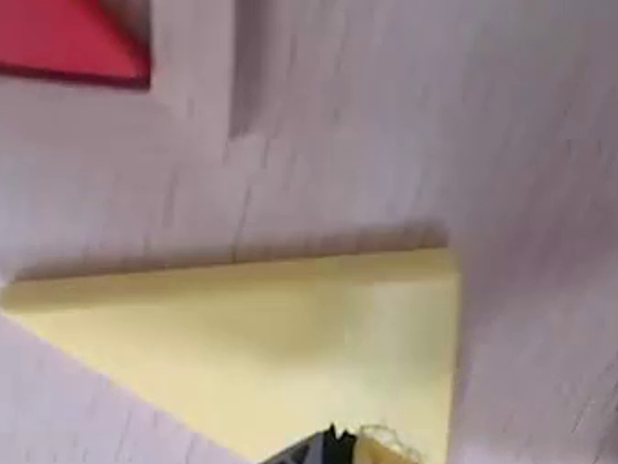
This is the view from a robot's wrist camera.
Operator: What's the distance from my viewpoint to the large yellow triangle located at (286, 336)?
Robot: ~5.5 inches
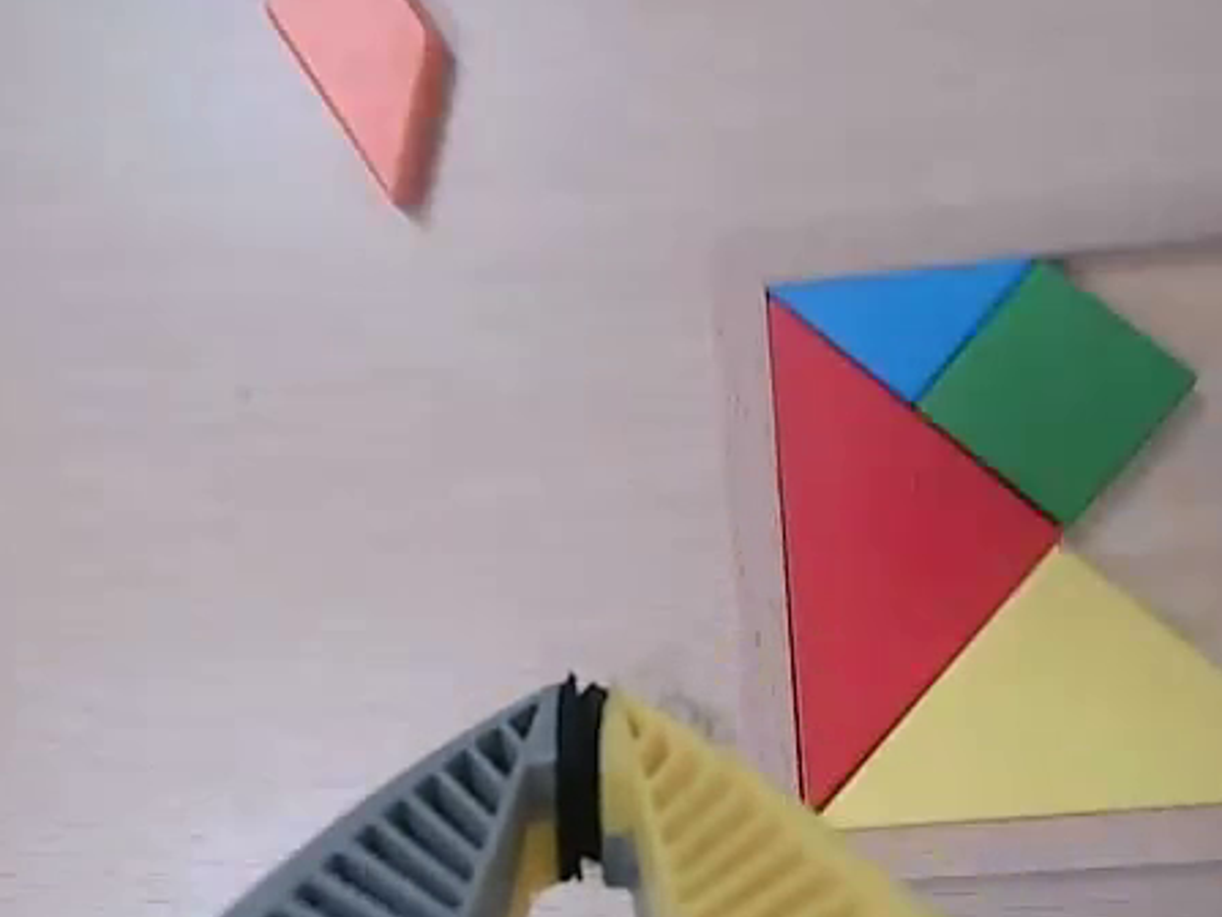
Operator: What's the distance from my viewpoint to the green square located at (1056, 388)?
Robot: ~8.9 inches
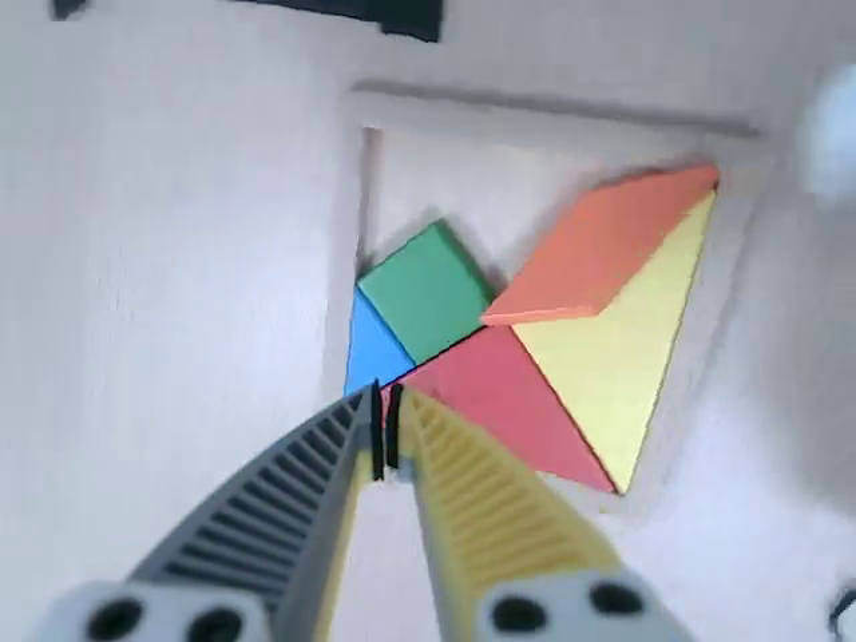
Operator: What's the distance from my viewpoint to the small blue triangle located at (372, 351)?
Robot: ~8.4 inches
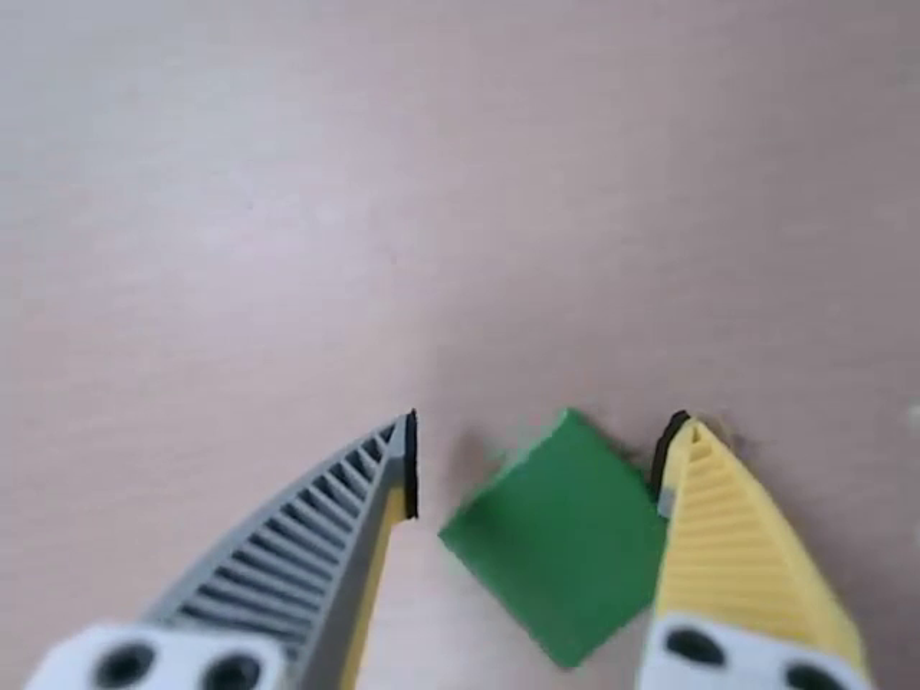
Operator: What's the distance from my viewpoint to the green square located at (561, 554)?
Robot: ~5.2 inches
